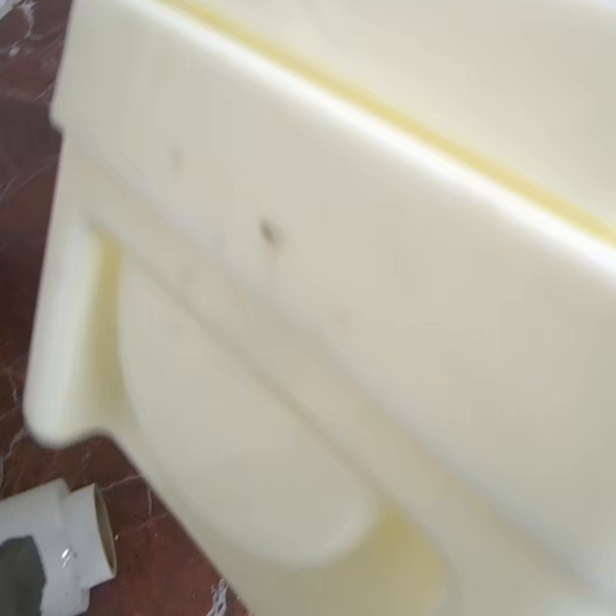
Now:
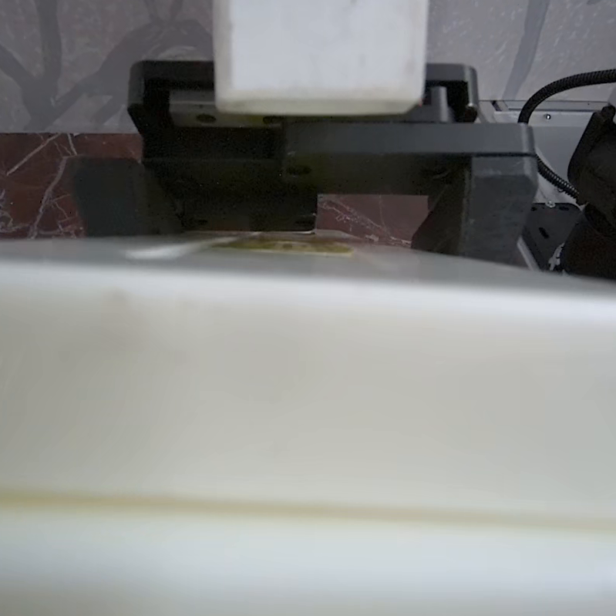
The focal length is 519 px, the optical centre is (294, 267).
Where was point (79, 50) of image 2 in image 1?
out of view
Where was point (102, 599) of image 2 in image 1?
moved
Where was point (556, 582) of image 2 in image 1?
moved
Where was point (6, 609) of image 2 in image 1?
moved
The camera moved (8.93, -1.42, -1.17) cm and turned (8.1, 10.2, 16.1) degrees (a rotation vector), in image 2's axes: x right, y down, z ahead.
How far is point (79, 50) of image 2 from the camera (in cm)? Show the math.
Match in image 1: out of view, so can't triangulate
Depth by eye ≈ 61.3 cm
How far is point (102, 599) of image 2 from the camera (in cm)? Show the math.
Match in image 1: it moved, so can't triangulate
Depth by eye ≈ 3.1 cm
